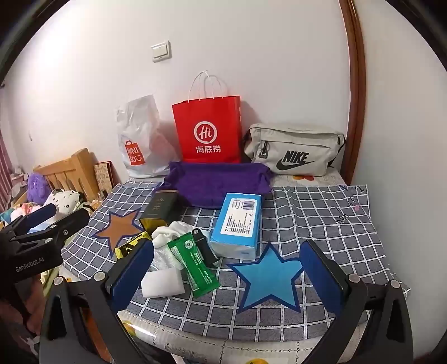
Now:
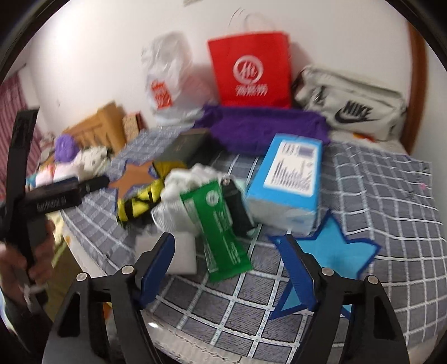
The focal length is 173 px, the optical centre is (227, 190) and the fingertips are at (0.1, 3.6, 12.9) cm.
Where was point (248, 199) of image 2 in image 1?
[211, 242]
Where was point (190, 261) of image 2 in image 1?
[179, 286]
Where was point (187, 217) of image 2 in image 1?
[173, 258]
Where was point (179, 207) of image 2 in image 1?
[167, 252]
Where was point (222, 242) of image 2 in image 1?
[198, 271]
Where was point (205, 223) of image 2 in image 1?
[186, 260]
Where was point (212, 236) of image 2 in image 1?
[192, 268]
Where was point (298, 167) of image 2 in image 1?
[243, 217]
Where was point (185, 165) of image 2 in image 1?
[165, 222]
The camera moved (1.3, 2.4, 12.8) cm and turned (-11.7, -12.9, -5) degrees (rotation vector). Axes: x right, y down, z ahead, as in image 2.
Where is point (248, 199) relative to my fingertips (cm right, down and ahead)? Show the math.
In image 1: (211, 242)
Lens distortion: small
With the camera's turn undone = (211, 242) rotated by (11.7, 12.9, 5) degrees = (247, 205)
Disparity in y = 205 - 199 = 6 px, too small to triangulate
Depth: about 21.6 cm
Right of the camera = (x - centre x) * depth / focal length = (248 - 227) * 21.6 / 173 = 2.6 cm
Down from the camera = (y - centre y) * depth / focal length = (199 - 190) * 21.6 / 173 = 1.1 cm
From the fingertips = (right, down, depth) - fingertips = (2.6, 1.1, 21.6) - (0.1, 3.6, 12.9) = (2.5, -2.5, 8.7) cm
Between the fingers? no
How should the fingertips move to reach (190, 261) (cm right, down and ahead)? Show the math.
In image 1: (179, 286)
Lens distortion: too large to triangulate
Depth: about 18.7 cm
Right of the camera: about -4.3 cm
Down from the camera: about 8.3 cm
From the fingertips = (right, down, depth) - fingertips = (-4.3, 8.3, 18.7) - (0.1, 3.6, 12.9) = (-4.4, 4.7, 5.8) cm
Between the fingers? no
